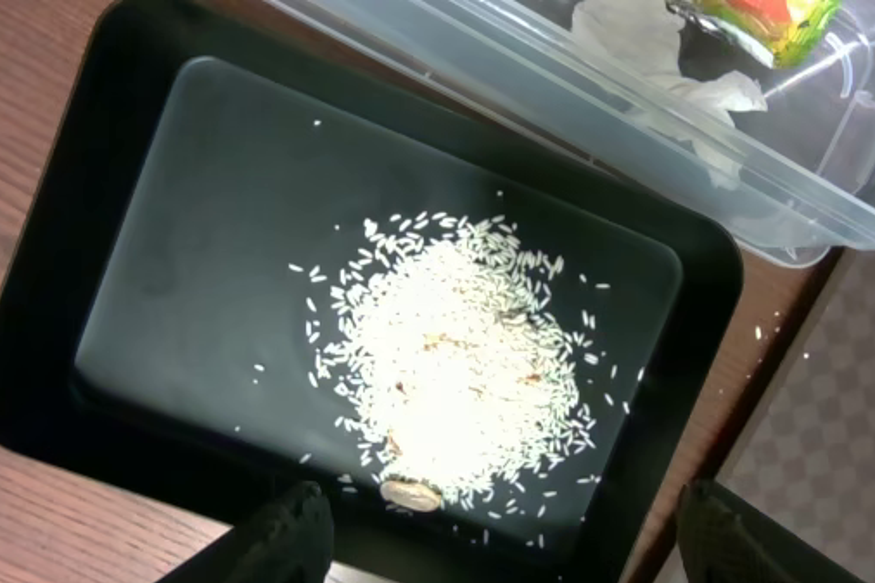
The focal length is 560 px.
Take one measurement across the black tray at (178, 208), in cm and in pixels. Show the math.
True size ~ 27.4 cm
Edges: (35, 203), (678, 434)
Size in the image = sqrt((678 - 35)**2 + (434 - 203)**2) = 683 px
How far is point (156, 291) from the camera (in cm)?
25.2
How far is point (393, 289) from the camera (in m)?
0.258
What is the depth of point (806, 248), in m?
0.267
